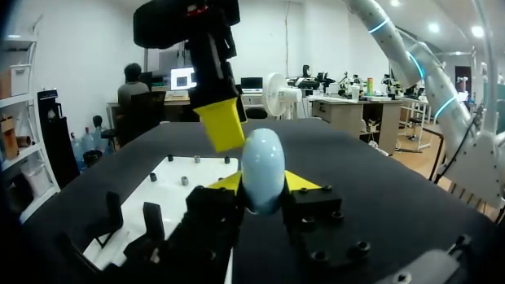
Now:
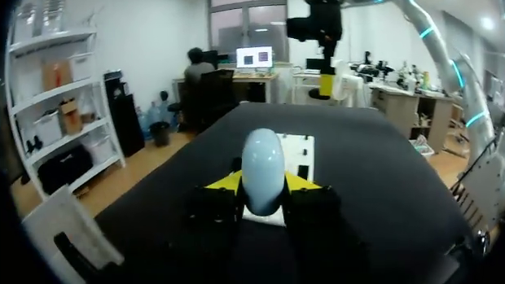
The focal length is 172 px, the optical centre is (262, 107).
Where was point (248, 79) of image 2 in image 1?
[181, 101]
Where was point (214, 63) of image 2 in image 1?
[149, 85]
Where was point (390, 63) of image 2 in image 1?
[330, 75]
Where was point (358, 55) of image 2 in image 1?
[296, 70]
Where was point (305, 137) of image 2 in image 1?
[225, 160]
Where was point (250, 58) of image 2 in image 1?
[183, 79]
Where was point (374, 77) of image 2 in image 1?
[313, 90]
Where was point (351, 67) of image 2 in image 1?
[288, 82]
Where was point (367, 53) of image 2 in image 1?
[306, 66]
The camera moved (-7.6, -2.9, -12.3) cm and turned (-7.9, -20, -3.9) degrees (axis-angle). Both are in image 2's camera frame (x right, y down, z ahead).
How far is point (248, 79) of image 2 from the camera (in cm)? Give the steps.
In image 1: (181, 101)
Lens distortion: too large to triangulate
Estimated depth ≈ 222.0 cm
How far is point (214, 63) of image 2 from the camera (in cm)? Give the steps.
In image 1: (149, 85)
Lens distortion: too large to triangulate
Estimated depth ≈ 268.2 cm
